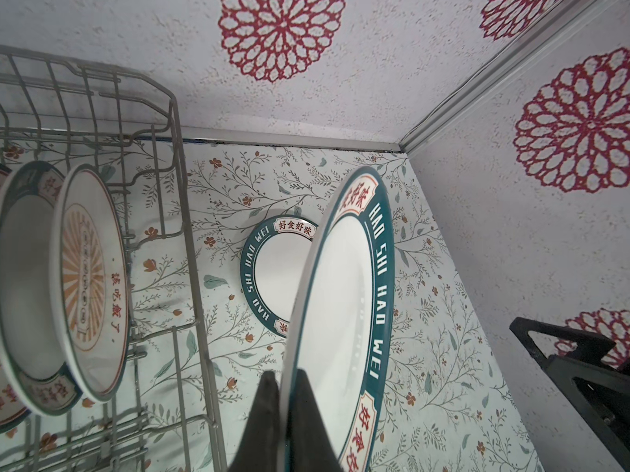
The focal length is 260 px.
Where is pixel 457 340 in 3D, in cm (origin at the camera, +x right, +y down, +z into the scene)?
(27.5, 19.2, 55.7)

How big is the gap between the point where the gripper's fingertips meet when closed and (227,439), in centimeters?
27.7

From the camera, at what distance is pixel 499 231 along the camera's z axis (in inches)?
24.53

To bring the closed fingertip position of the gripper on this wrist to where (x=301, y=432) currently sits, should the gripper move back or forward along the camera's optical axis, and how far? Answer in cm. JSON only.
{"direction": "back", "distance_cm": 2.8}

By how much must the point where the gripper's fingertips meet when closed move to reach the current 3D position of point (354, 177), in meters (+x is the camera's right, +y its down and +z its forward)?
(0.030, -0.076, 0.037)

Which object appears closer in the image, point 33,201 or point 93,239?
point 33,201

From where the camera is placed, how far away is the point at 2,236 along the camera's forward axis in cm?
12.6

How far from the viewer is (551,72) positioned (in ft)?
1.739

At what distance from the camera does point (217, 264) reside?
35.5 cm

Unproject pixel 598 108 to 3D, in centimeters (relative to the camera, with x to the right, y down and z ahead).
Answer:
(46.3, -19.7, 49.4)

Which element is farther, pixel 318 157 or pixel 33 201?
pixel 318 157

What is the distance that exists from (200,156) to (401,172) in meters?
0.472

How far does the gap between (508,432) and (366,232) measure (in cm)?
58.9

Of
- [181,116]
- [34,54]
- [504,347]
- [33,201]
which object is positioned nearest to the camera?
[33,201]

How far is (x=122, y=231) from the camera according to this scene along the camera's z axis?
30.6cm

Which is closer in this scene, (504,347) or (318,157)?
(318,157)

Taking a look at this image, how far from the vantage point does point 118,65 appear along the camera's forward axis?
12.25 inches

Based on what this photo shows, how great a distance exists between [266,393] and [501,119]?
0.710 metres

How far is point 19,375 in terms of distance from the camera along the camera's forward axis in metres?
0.130

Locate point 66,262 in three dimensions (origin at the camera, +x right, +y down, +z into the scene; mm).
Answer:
(-179, 18, 171)

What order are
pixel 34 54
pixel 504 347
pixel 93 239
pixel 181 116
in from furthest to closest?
pixel 504 347 → pixel 181 116 → pixel 34 54 → pixel 93 239

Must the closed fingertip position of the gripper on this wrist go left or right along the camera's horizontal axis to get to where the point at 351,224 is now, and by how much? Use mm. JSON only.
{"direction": "right", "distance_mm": 33}

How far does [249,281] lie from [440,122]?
0.587 meters

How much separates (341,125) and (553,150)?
39.4 centimetres

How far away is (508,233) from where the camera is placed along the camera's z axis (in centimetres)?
61.1

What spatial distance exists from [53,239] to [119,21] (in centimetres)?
27.6

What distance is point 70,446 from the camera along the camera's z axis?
0.728 ft
